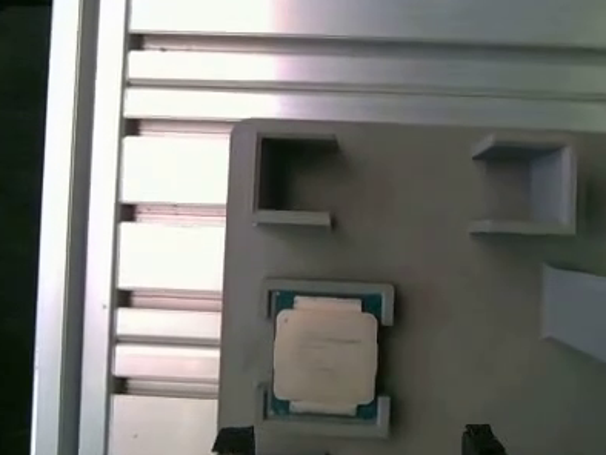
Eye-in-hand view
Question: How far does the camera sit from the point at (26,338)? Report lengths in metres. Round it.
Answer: 1.15 metres

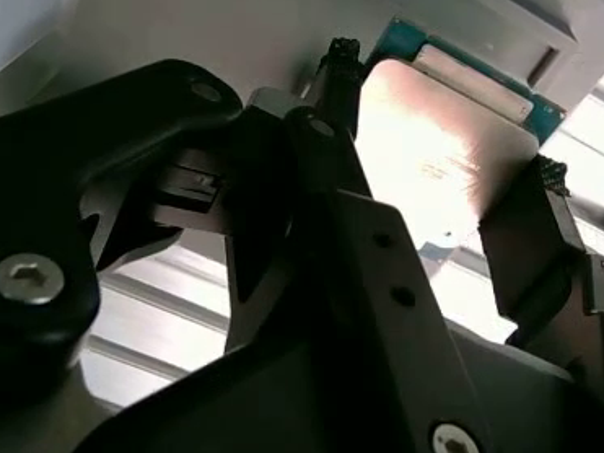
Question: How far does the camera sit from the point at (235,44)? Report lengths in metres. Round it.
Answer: 0.19 metres

